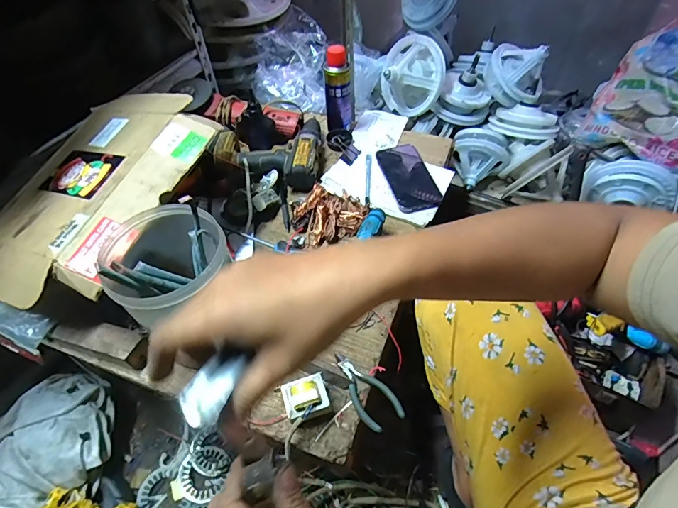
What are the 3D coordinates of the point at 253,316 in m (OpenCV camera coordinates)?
(-0.048, 0.035, 0.220)

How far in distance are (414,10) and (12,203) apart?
935 millimetres

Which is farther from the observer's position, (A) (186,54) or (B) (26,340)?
(A) (186,54)

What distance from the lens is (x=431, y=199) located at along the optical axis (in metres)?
0.683

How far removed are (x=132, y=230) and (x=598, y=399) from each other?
0.798 m

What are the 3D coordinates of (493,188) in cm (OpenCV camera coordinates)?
(37.7, -16.1, 96.7)

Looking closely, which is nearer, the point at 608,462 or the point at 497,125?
the point at 608,462

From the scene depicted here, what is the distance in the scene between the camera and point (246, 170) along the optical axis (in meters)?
0.705

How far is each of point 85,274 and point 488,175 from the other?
830 mm

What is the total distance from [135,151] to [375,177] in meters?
0.398

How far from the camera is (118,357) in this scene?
51.5cm

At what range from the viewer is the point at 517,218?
0.283 metres

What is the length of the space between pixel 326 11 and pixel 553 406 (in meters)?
1.470

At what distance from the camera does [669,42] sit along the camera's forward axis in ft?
2.372

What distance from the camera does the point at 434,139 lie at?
0.820 metres

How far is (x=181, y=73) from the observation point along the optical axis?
35.69 inches

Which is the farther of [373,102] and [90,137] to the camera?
[373,102]

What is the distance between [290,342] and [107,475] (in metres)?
0.730

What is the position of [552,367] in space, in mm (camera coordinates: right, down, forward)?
(248, 131, 457)

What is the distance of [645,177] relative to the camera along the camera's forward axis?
2.308 feet

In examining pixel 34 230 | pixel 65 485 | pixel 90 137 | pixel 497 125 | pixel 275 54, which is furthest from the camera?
pixel 275 54

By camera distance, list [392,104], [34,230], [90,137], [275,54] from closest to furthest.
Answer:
[34,230] → [90,137] → [392,104] → [275,54]

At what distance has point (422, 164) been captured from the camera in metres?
0.736
